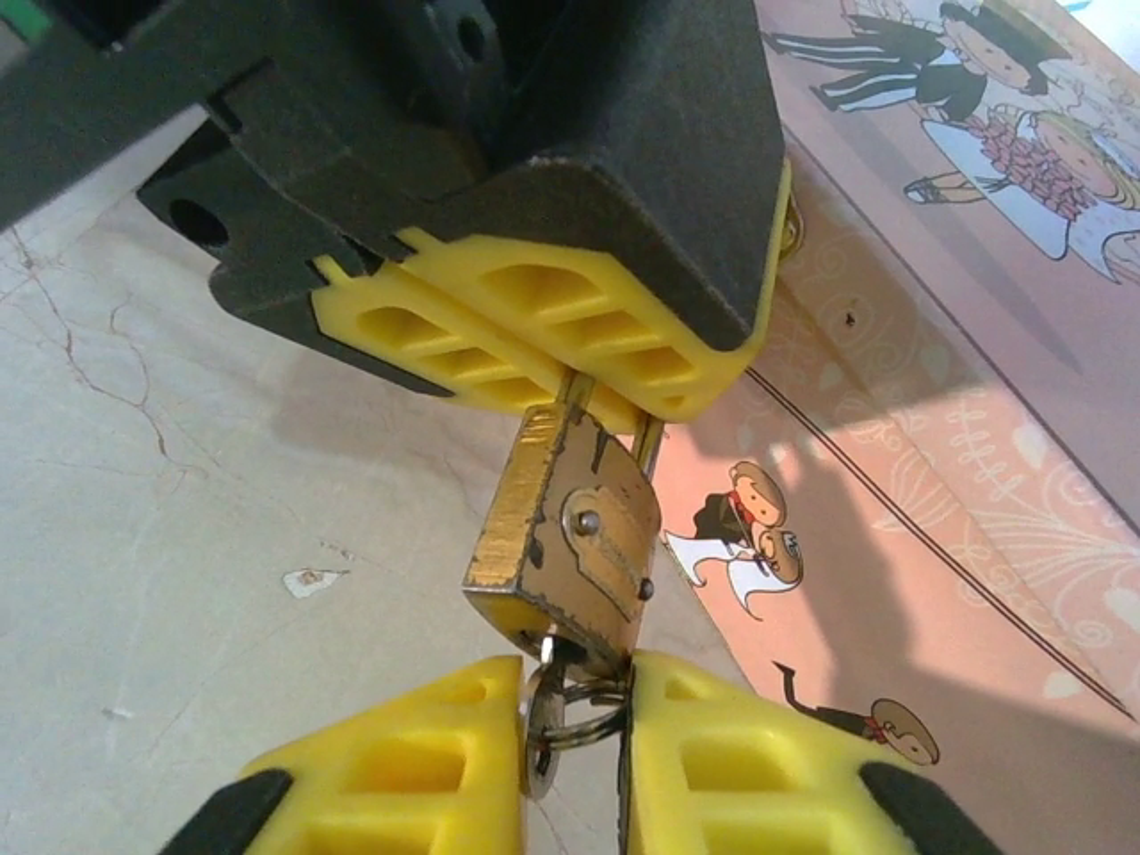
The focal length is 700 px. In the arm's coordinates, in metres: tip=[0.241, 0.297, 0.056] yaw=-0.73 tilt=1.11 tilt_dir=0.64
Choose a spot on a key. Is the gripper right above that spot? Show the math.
Key: at (544, 727)
Where the gripper would land: (572, 693)
Gap right in the picture: about -0.007 m
Gap up in the picture: about -0.007 m
Picture right, in the arm's axes = (cos(yaw), sin(yaw)) = (cos(-0.73), sin(-0.73)) = (0.745, -0.667)
Picture up, in the arm's axes = (-sin(yaw), cos(yaw)) = (0.667, 0.745)
Move = gap right * picture right + gap up * picture up = -0.007 * (0.745, -0.667) + (-0.007) * (0.667, 0.745) = (-0.010, -0.001) m
Goal = tip + move = (0.241, 0.297) + (-0.010, -0.001) = (0.231, 0.296) m
Distance to move = sqrt((-0.010)^2 + (-0.001)^2) = 0.010 m
Lined up (within 0.02 m)? 0.010 < 0.02, so yes
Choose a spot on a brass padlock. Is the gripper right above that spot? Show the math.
Brass padlock: at (567, 537)
Where the gripper would land: (572, 693)
Gap right in the picture: about -0.009 m
Gap up in the picture: about 0.013 m
Picture right, in the arm's axes = (cos(yaw), sin(yaw)) = (cos(-0.73), sin(-0.73)) = (0.745, -0.667)
Picture up, in the arm's axes = (-sin(yaw), cos(yaw)) = (0.667, 0.745)
Move = gap right * picture right + gap up * picture up = -0.009 * (0.745, -0.667) + 0.013 * (0.667, 0.745) = (0.002, 0.016) m
Goal = tip + move = (0.241, 0.297) + (0.002, 0.016) = (0.243, 0.313) m
Distance to move = sqrt(0.002^2 + 0.016^2) = 0.016 m
Lined up (within 0.02 m)? 0.016 < 0.02, so yes
